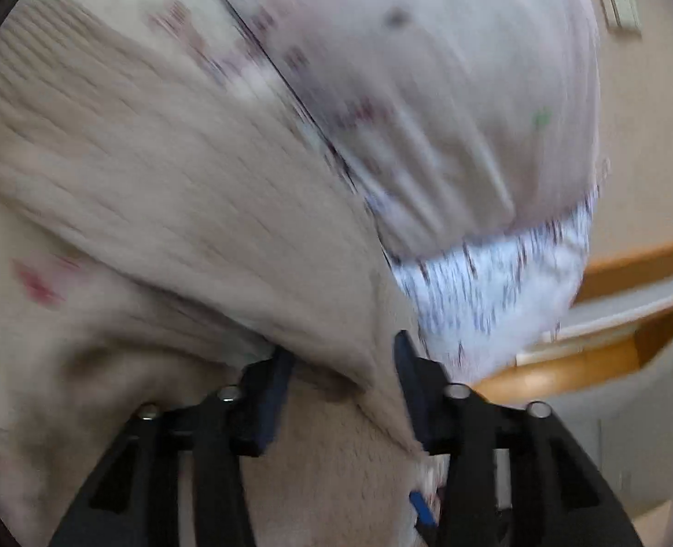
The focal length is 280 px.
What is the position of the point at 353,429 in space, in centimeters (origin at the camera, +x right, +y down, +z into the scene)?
(1.2, 11.8, 19.0)

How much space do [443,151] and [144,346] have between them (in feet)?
0.75

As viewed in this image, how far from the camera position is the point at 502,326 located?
41.3 cm

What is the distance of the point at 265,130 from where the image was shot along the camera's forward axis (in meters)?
0.14

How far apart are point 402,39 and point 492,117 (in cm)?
9.1

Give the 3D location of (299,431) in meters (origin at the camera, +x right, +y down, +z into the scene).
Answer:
(-0.021, 0.088, 0.139)

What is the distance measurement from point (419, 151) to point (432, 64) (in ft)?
0.25

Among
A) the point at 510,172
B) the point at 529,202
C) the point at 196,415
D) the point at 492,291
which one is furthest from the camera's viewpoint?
the point at 492,291

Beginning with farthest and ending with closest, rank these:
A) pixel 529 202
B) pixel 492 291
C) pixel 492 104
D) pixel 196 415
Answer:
1. pixel 492 291
2. pixel 529 202
3. pixel 492 104
4. pixel 196 415

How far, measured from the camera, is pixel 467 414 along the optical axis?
6.6 centimetres

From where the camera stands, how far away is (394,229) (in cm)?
29.0

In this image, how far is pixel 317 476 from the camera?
0.461 ft

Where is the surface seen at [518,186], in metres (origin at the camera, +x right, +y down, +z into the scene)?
(0.188, -0.090, 0.240)

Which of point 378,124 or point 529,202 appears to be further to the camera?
point 529,202

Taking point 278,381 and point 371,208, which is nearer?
point 278,381

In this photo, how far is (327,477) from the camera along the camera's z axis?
0.15 m

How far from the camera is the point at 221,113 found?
115 millimetres

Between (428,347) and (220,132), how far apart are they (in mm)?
433

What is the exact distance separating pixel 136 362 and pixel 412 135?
0.713 ft

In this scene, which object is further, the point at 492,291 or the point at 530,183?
the point at 492,291

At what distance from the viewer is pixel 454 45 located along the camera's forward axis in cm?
12.5

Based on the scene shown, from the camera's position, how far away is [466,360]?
1.467 feet

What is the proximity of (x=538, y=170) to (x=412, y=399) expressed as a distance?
26.2cm
